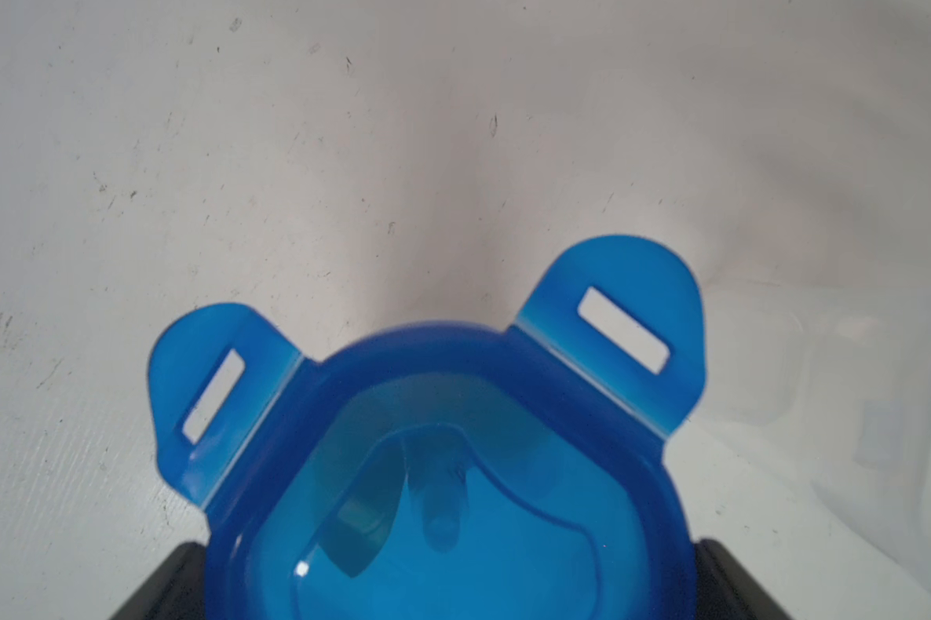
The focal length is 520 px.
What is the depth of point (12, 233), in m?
0.259
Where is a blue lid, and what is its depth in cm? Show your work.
Position in the image: (466, 596)
Opposite edges: (161, 471), (662, 466)
Size in pixels = √((662 - 161)² + (471 - 466)²) = 501 px
Real size ≈ 9.0 cm
Distance = focal length · real size / size in pixels = 520 · 9.0 / 501 = 9.3 cm
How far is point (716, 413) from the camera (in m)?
0.258
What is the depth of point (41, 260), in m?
0.259
